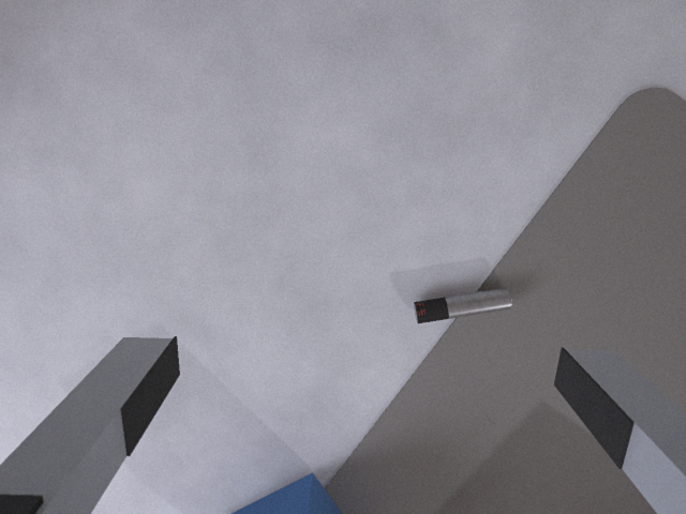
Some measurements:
Question: How far from the tips of my gripper is the point at (158, 187)?
Answer: 138 mm

Question: In the picture from the camera on the wrist, what's the up/down difference between the point at (218, 414) and the gripper's direction line?
Answer: Down 85 mm

Question: With 34 mm more along my pointing direction, would I still be short of the battery?
Answer: Yes

Question: Tell me whether the jaws would still fall short of the point at (429, 352) once pushed 200 mm along their axis.
Answer: No

Question: Would the point at (218, 414) remain out ahead of the end effector after it moves 46 mm forward?
Answer: Yes

Question: Which way to the battery from the tool tip, left or right?
Answer: Right

Question: Looking at the image, how far left or right of the fingertips is the point at (429, 352)?
Answer: Right 36 mm

